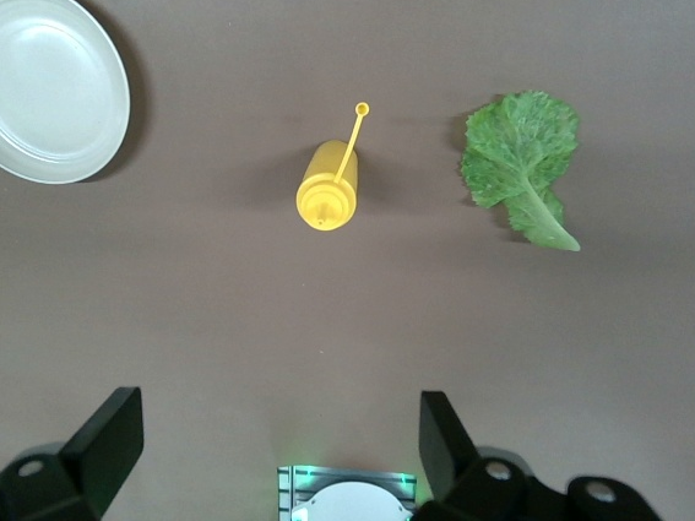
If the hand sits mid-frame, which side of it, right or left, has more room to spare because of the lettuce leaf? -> left
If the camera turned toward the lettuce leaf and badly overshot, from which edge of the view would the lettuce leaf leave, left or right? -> left
